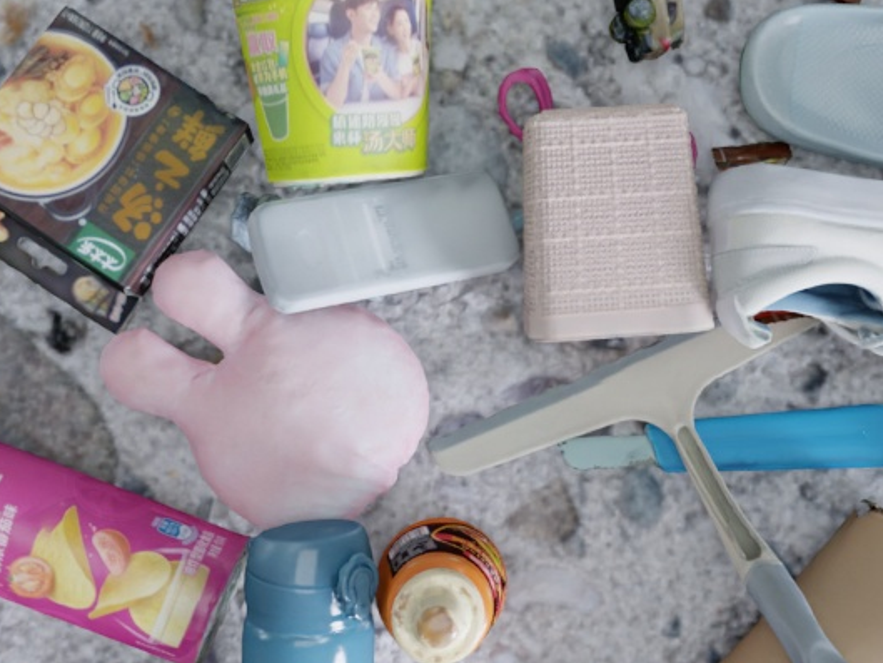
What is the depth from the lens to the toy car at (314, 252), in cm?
78.7
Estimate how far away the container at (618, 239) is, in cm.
76.9
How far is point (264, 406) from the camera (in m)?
0.74
